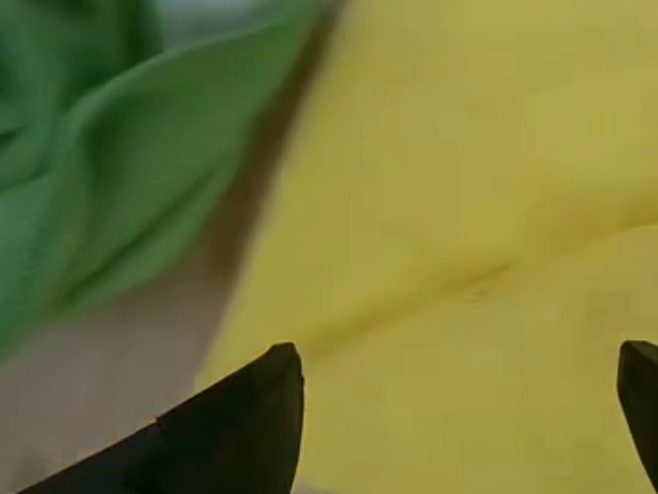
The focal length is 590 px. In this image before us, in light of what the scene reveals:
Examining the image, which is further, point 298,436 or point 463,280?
point 463,280

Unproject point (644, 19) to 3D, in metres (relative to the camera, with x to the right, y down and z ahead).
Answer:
(0.089, -0.065, 0.160)

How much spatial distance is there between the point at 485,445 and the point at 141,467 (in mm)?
138

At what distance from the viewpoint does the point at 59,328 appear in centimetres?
21.0

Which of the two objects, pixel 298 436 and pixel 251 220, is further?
pixel 251 220

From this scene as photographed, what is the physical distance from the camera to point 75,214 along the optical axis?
16.2 cm

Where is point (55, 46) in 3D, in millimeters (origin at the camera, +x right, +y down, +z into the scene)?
(-62, -46, 145)

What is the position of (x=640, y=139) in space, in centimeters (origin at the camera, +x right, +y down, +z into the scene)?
(9.0, -3.1, 16.2)

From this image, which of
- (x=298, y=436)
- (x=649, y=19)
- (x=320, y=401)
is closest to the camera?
(x=298, y=436)

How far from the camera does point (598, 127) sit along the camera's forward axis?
165 mm

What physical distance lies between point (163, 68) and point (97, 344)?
101mm

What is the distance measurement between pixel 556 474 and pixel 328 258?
98mm

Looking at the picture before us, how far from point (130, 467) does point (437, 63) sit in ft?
0.47

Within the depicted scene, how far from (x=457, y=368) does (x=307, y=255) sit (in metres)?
0.06

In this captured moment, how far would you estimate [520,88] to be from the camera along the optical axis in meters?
0.17

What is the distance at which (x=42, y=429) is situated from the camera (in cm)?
21.4

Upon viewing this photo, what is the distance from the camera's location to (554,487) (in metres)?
0.17

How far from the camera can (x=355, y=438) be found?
7.43 inches

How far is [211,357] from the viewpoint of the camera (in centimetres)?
19.8

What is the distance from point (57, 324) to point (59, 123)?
0.280ft

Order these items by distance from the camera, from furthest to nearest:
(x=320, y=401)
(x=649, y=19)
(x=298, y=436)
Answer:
(x=320, y=401) → (x=649, y=19) → (x=298, y=436)

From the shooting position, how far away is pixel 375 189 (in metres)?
0.18

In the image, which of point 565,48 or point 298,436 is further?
point 565,48
